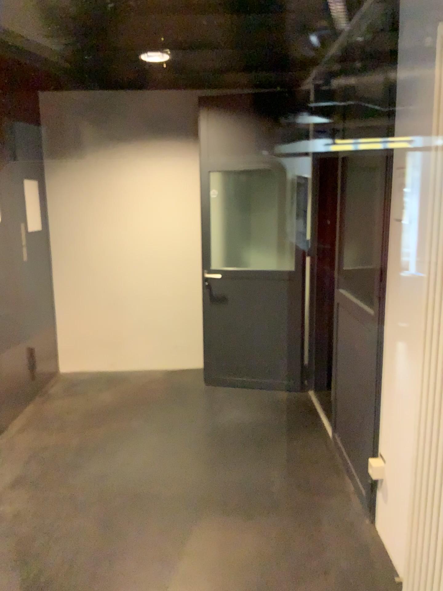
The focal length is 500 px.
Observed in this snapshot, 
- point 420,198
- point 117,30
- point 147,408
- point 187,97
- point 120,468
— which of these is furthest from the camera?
point 187,97

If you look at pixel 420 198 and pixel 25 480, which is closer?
pixel 420 198

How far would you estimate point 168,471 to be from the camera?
2982mm

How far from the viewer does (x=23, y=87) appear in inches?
149

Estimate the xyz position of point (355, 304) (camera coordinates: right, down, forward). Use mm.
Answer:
(747, 87, 2754)

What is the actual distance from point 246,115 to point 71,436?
2836 millimetres

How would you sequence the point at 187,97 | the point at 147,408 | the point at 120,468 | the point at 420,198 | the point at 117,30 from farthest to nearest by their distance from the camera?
the point at 187,97
the point at 147,408
the point at 120,468
the point at 117,30
the point at 420,198

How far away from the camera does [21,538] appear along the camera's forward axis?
2406 millimetres

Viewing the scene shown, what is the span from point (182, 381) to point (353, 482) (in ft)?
6.83

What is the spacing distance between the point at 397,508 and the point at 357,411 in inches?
26.4

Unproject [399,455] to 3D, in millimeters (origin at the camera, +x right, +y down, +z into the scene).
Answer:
(719, 667, 1998)

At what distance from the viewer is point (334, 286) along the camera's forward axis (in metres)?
3.22

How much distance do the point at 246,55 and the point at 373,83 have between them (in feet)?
4.25

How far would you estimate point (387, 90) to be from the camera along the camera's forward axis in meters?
2.19

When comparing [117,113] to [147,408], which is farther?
[117,113]

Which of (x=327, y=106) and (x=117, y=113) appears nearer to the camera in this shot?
(x=327, y=106)

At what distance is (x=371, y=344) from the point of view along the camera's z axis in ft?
7.84

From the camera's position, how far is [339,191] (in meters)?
3.04

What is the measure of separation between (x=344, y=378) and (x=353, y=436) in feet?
1.25

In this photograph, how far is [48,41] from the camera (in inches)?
118

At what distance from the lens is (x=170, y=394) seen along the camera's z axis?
4.17 m

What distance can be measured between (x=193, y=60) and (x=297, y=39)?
0.77 m

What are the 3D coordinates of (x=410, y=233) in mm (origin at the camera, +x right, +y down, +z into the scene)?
(750, -220, 1959)
